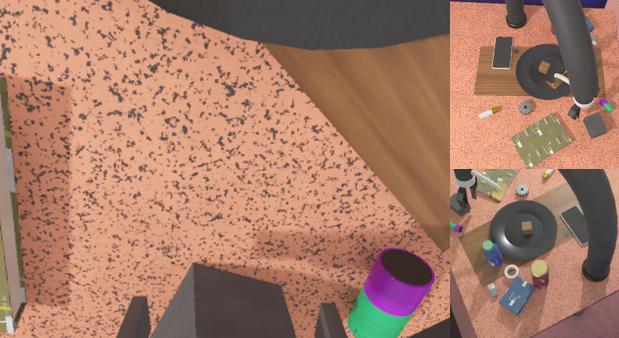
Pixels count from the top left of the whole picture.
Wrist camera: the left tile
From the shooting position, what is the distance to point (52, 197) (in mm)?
149

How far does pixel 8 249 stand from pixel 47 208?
24mm

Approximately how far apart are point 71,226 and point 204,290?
0.219 ft

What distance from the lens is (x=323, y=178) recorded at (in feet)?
0.52

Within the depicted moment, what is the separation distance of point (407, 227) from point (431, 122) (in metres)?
0.06

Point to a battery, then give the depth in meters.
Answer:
[389,297], 0.171 meters

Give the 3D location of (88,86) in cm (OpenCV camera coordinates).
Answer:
(-4.7, -2.8, 12.8)

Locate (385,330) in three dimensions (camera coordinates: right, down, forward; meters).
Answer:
(0.081, 0.082, 0.181)

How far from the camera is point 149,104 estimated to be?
0.437 ft

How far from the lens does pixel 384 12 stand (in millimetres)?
111

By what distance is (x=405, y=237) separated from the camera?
0.18 meters

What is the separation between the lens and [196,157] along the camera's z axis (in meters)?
0.15

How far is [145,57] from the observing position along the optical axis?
125 mm

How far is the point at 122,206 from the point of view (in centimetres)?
15.5
